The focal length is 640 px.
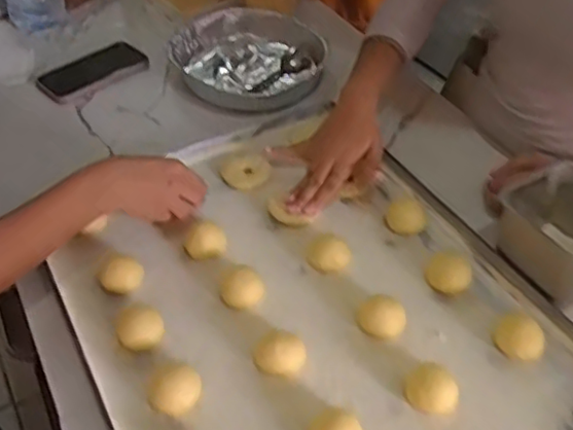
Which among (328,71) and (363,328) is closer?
(363,328)

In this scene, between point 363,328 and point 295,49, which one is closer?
point 363,328

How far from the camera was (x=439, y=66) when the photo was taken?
1.821m

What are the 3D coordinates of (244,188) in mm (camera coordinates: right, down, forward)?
(-49, -30, 738)

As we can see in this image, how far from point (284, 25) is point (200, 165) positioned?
0.989 feet

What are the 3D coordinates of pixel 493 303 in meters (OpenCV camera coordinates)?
(0.203, 0.087, 0.631)

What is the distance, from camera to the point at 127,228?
0.669 meters

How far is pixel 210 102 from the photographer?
0.840 m

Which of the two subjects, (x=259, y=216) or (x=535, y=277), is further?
(x=259, y=216)

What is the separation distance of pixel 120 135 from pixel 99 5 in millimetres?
327

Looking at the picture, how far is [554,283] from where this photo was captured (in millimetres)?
614

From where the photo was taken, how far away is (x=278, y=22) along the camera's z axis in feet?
3.067

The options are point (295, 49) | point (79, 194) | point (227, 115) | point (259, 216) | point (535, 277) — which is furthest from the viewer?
point (295, 49)

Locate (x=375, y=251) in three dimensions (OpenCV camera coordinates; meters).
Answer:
(0.094, 0.038, 0.676)

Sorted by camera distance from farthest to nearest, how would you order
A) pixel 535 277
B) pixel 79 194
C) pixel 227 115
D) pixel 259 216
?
pixel 227 115 → pixel 259 216 → pixel 535 277 → pixel 79 194

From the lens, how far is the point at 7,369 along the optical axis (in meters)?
1.381

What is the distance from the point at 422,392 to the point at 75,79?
24.83 inches

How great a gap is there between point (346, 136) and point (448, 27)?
3.863 ft

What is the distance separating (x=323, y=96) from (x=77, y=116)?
32.9cm

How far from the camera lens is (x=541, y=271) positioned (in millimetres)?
620

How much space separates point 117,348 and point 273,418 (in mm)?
156

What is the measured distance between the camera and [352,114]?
2.349ft

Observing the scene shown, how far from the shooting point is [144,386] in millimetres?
554
